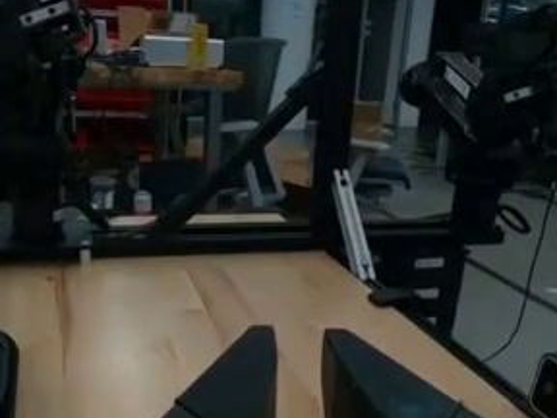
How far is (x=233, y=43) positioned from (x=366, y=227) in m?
2.04

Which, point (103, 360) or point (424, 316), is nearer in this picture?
point (103, 360)

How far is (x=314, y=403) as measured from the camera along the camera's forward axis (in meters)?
0.48

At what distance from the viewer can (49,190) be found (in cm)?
72.5

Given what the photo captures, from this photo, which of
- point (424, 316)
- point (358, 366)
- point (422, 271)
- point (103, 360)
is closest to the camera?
point (358, 366)

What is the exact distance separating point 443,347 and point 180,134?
2742mm

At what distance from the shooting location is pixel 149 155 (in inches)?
130.99

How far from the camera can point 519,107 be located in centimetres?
79.8

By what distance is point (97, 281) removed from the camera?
27.30 inches

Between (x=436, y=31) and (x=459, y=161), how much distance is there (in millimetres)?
5211

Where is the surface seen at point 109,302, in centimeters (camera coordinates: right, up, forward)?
(-17.5, -9.7, 63.4)

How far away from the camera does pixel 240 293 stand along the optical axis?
27.27 inches

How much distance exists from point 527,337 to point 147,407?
9.368 feet

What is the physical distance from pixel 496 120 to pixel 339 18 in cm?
24.0

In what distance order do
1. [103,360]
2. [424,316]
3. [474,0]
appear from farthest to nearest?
[474,0]
[424,316]
[103,360]

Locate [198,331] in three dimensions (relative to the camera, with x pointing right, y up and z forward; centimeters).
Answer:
(-7.7, -11.7, 58.8)

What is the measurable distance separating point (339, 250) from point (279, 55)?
2296 millimetres

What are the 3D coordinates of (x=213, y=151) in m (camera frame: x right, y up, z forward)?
(-0.278, 0.238, 2.679)

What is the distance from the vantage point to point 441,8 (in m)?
5.82

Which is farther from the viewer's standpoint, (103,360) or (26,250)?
(26,250)

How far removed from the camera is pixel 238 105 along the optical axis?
2868 mm

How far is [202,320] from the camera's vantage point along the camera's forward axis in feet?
2.01

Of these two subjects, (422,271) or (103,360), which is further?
(422,271)
